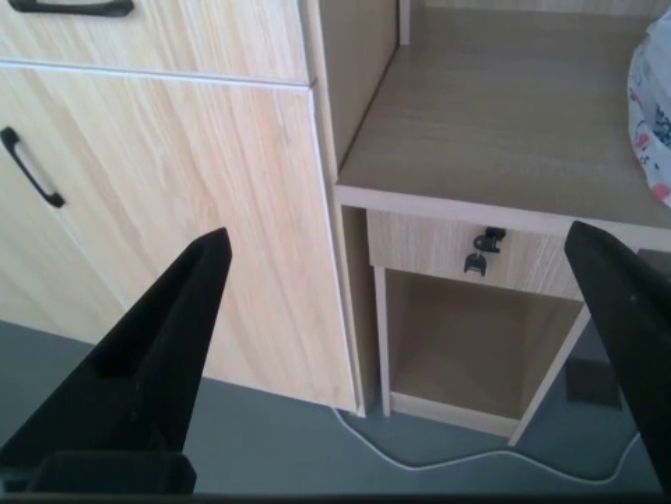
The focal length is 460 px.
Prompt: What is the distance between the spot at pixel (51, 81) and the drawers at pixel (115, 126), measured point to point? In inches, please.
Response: ~2.8 inches

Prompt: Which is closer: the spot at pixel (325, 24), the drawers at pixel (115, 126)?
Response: The spot at pixel (325, 24)

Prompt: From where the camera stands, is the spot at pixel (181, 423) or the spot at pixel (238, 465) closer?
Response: The spot at pixel (181, 423)

